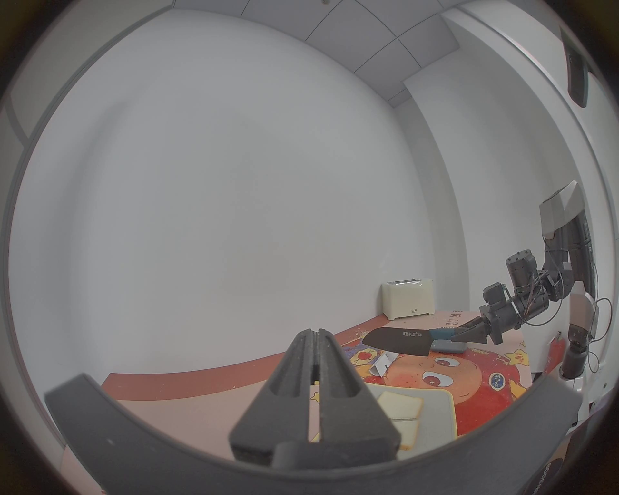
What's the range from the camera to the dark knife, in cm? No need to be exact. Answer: As far as I can tell, the dark knife is 32 cm from the camera.
